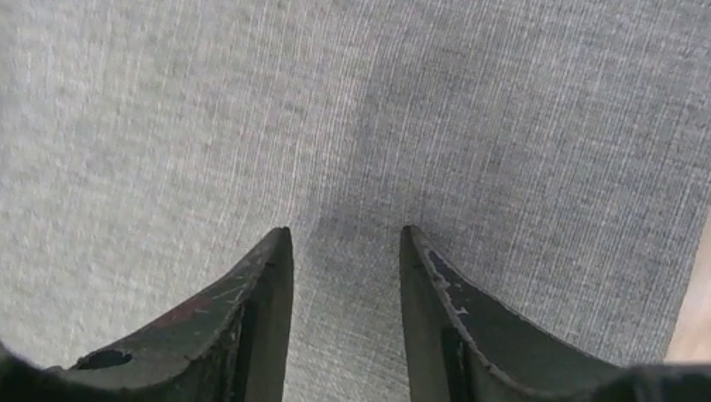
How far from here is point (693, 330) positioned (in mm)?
137

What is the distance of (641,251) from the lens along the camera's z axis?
0.14 metres

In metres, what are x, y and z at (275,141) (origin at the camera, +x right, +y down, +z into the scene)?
(-0.021, -0.016, 0.158)

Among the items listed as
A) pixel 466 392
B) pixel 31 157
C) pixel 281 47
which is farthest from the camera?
pixel 31 157

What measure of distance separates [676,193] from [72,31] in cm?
16.3

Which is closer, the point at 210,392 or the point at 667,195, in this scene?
the point at 210,392

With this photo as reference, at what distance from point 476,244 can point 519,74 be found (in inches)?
1.64

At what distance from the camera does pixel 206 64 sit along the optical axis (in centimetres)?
16.1

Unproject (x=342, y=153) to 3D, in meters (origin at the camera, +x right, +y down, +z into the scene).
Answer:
(-0.003, -0.012, 0.154)

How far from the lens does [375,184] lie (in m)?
0.15

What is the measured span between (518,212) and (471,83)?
0.106ft

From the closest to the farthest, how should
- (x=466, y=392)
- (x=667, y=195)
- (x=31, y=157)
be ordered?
(x=466, y=392)
(x=667, y=195)
(x=31, y=157)

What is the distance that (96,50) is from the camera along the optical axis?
0.556 ft

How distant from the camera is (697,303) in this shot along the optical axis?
0.14 m

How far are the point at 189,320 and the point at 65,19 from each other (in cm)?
12.2

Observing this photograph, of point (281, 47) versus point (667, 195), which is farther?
point (281, 47)

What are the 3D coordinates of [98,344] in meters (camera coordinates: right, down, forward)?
(-0.075, 0.041, 0.181)

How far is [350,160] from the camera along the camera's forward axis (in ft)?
0.50

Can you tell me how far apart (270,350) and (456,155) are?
66mm

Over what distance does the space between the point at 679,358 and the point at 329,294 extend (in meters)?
0.08

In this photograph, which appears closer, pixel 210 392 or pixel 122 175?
pixel 210 392

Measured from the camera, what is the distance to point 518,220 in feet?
0.47

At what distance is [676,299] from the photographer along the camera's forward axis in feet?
0.45
